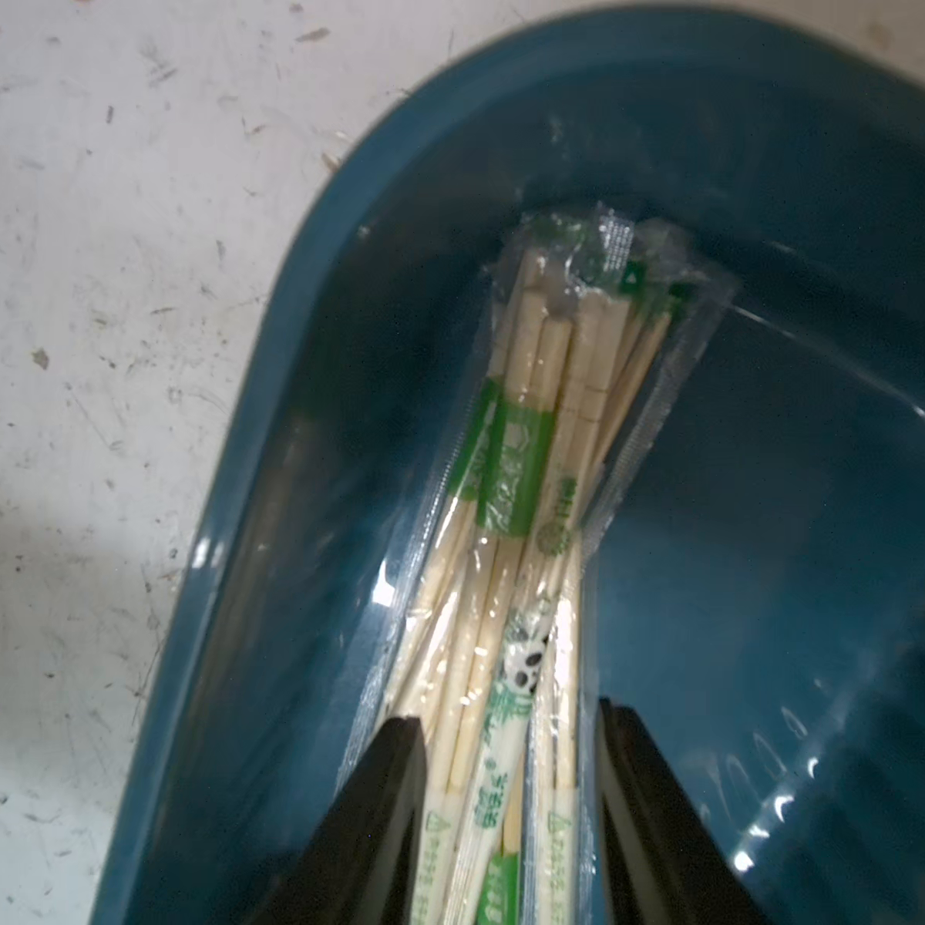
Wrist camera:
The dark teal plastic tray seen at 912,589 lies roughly 0.111 m from the fingertips.
